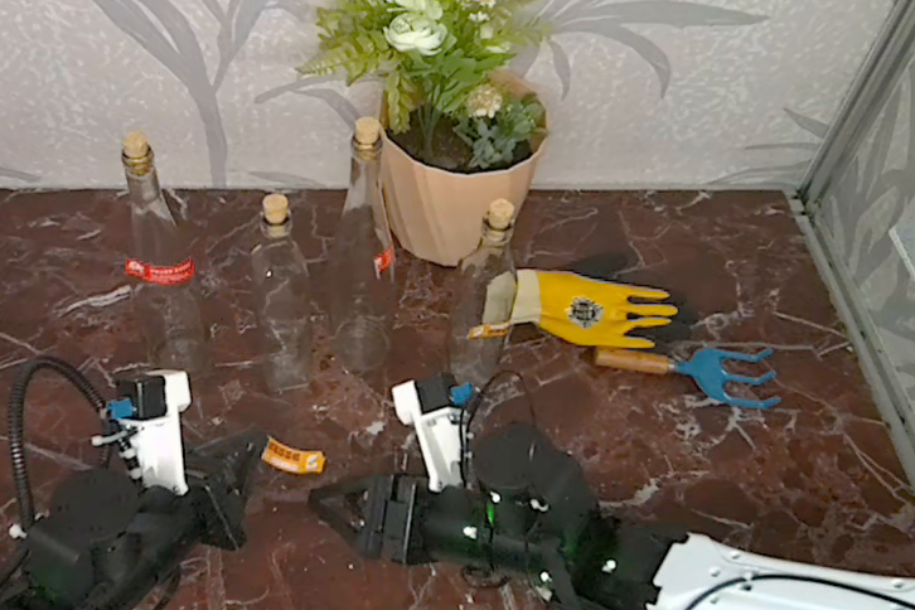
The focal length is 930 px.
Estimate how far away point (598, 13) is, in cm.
107.2
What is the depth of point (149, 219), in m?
0.876
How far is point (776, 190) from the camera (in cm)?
125.7
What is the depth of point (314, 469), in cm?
79.9
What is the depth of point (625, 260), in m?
1.162
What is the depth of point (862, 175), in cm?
118.8
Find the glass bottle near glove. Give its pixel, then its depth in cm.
(487, 282), 107.5 cm
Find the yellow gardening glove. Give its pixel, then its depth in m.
(565, 305), 1.094 m
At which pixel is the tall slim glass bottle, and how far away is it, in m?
(366, 281), 1.011 m
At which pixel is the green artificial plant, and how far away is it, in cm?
(436, 42), 95.8 cm
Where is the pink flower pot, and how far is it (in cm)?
(435, 213), 106.5 cm
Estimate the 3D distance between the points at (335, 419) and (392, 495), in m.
0.320
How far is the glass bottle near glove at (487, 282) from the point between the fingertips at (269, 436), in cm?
39.5
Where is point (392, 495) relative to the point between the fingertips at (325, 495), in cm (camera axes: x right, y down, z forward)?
5.1, -1.8, -7.3
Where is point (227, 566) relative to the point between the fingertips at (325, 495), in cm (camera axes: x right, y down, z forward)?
-9.8, 10.3, 13.9
